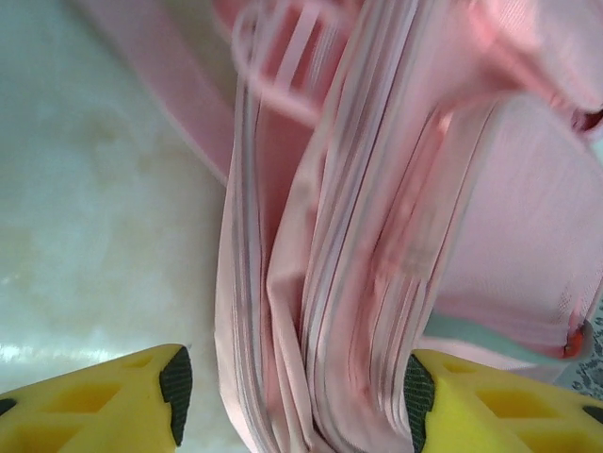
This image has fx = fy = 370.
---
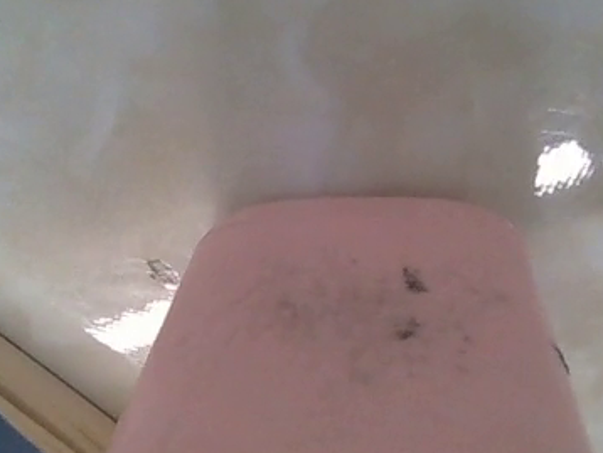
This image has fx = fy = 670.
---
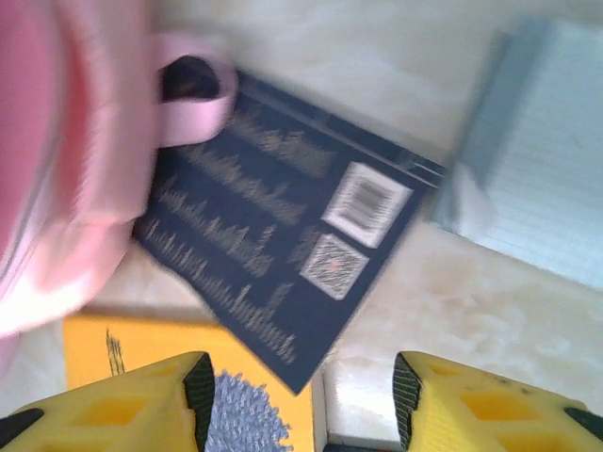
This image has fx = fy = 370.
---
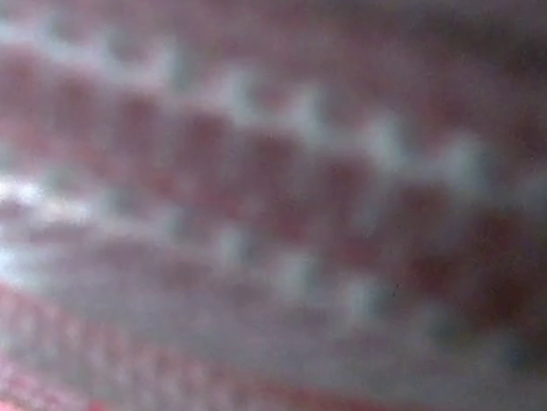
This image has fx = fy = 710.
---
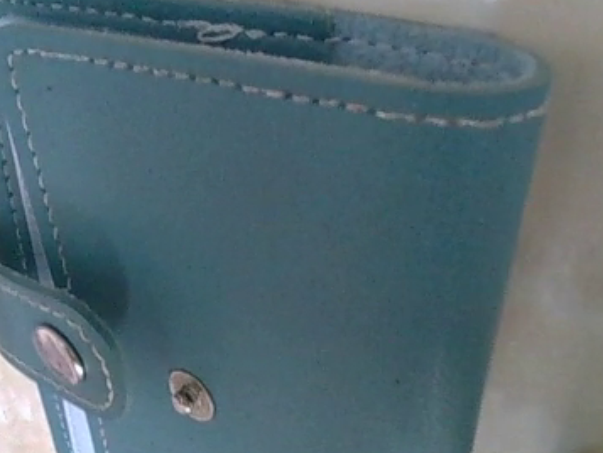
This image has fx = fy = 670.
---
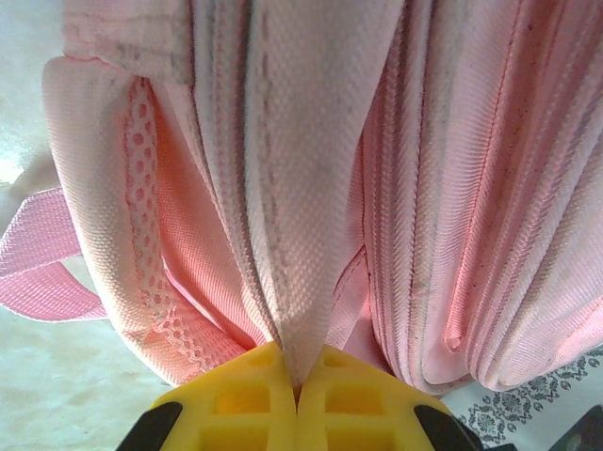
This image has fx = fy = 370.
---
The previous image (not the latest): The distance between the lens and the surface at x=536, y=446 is 9 centimetres.
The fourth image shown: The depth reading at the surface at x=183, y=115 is 5 centimetres.
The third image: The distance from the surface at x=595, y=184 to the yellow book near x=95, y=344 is 31 centimetres.
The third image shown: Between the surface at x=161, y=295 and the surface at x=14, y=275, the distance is 9 centimetres.
